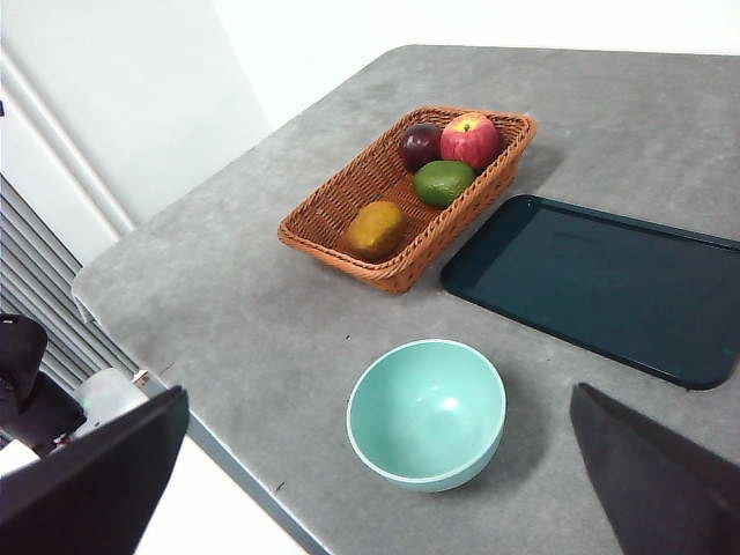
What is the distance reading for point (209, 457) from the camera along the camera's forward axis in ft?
1.577

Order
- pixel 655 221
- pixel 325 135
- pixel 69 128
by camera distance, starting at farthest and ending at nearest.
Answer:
pixel 69 128, pixel 325 135, pixel 655 221

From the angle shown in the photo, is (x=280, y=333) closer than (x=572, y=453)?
No

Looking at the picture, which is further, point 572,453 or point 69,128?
point 69,128

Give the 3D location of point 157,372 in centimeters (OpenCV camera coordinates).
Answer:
(-24.5, 10.7, 57.8)

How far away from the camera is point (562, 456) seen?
38.6cm

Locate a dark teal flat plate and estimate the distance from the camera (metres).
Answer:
(600, 285), 0.484 metres

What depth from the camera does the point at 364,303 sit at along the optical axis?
56.2 cm

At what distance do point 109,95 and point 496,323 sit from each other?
4.079 feet

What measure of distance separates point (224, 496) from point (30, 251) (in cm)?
117.1

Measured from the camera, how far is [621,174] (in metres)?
0.590

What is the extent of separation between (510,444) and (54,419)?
440 millimetres

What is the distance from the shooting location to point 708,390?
389mm

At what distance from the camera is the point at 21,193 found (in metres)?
1.271

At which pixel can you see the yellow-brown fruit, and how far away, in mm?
(376, 230), 561 mm

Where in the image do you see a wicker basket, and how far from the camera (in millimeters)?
(335, 223), 648 millimeters

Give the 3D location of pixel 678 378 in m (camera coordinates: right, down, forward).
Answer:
(0.226, 0.078, 0.397)

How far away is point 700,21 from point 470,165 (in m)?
0.403

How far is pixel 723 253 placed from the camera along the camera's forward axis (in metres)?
0.468

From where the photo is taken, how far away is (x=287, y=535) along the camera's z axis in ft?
1.335
